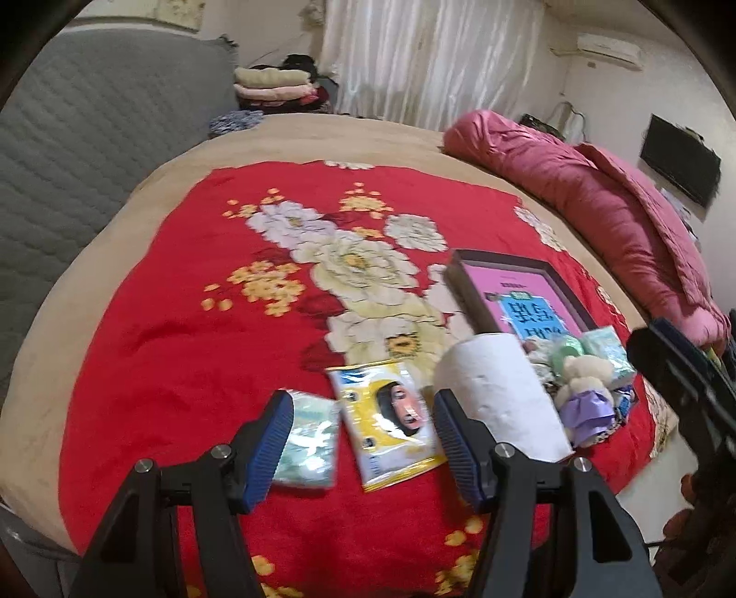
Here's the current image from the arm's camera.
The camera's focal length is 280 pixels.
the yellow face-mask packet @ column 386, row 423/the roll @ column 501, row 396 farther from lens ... the yellow face-mask packet
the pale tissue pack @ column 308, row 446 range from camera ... 0.188 m
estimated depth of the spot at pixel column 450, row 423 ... 0.094 m
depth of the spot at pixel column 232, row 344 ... 0.260 m
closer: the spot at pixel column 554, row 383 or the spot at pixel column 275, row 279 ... the spot at pixel column 554, row 383
